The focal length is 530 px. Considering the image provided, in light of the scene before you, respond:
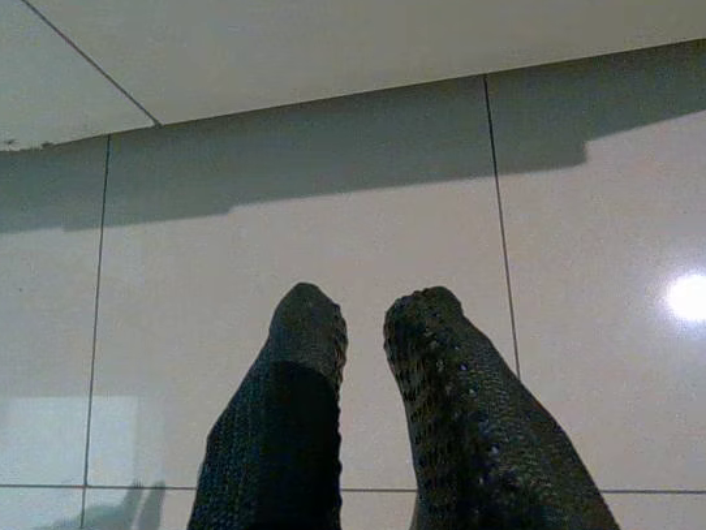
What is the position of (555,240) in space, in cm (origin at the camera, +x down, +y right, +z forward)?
(-3.0, 24.6, 64.7)

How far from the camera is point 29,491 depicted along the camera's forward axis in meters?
0.715

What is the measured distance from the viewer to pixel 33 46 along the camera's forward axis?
1.792 feet

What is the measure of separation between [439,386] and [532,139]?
67.0 centimetres

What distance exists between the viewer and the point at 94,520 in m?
0.686

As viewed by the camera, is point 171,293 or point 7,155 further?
point 7,155

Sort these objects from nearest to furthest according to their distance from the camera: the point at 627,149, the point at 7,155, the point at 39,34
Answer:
the point at 39,34 < the point at 627,149 < the point at 7,155

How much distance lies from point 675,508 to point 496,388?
2.106 feet

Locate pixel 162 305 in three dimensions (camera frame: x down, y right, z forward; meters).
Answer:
(0.058, -0.273, 0.733)

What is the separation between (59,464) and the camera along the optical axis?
0.714m

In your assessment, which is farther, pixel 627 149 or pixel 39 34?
pixel 627 149

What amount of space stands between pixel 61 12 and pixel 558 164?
1.901ft

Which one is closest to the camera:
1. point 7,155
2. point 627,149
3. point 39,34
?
point 39,34

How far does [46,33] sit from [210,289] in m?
0.356

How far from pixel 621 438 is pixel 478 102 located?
44.4 centimetres

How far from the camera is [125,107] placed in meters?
0.678

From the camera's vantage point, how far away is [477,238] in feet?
2.177

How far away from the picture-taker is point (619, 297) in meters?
0.620

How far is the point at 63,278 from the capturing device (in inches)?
30.73

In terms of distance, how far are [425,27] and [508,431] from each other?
55.2 centimetres

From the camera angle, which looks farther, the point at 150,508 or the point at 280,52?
the point at 150,508

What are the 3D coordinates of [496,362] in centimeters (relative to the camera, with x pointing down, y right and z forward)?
(1.4, 2.0, 7.4)

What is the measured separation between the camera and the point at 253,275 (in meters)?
0.711
